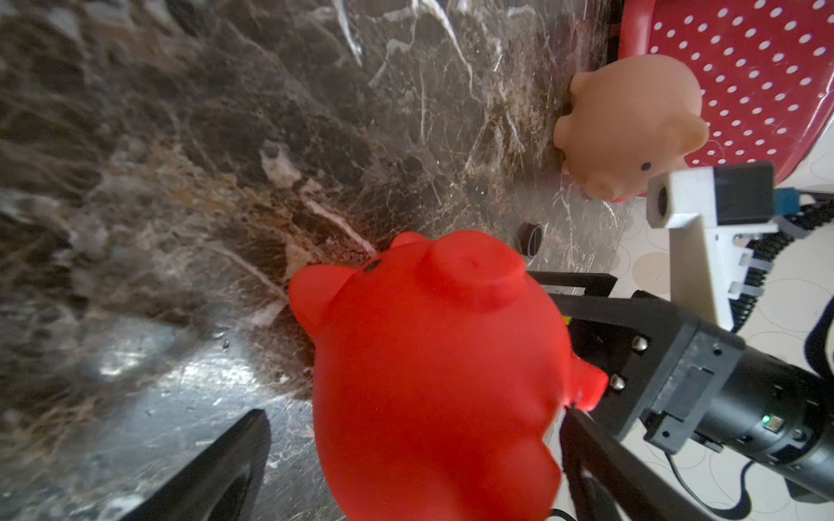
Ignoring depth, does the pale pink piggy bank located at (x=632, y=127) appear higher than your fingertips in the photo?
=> Yes.
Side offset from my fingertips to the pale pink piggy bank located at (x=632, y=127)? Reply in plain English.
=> Best guess: 7.1 in to the right.
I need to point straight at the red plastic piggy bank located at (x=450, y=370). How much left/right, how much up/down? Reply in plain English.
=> It needs 0.4 in to the right and 0.9 in up.
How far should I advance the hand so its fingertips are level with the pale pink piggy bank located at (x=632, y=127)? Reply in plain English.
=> 7.8 in from the fingertips.
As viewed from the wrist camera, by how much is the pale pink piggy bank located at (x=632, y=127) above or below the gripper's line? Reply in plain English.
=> Target offset 2.8 in up.
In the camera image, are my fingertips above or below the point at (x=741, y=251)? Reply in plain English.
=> In the camera image, the fingertips are below the point at (x=741, y=251).
